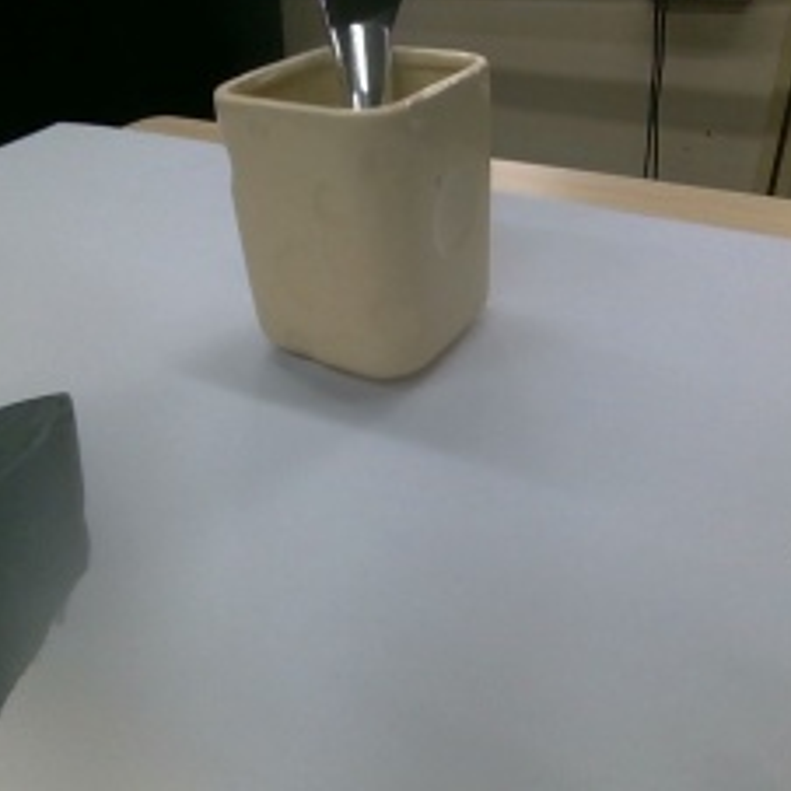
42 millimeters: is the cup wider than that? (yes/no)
yes
